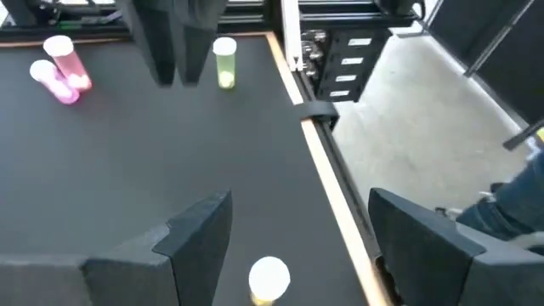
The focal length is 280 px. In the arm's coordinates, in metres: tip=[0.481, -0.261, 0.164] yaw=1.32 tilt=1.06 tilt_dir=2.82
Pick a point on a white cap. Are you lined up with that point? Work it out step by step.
White cap: at (269, 274)
Spot straight below the gripper: (270, 280)
Offset right in the image: about -0.001 m
Offset up in the image: about 0.004 m
Image right, in the arm's axes = (cos(yaw), sin(yaw)) = (cos(1.32), sin(1.32)) = (0.248, 0.969)
Image up, in the arm's axes = (-sin(yaw), cos(yaw)) = (-0.969, 0.248)
Move = offset right * image right + offset up * image up = -0.001 * (0.248, 0.969) + 0.004 * (-0.969, 0.248) = (-0.004, 0.000) m
Target = tip + move = (0.481, -0.261) + (-0.004, 0.000) = (0.477, -0.261) m
Length of the move = sqrt((-0.004)^2 + 0.000^2) = 0.004 m
Lined up (within 0.02 m)? 0.004 < 0.02, so yes
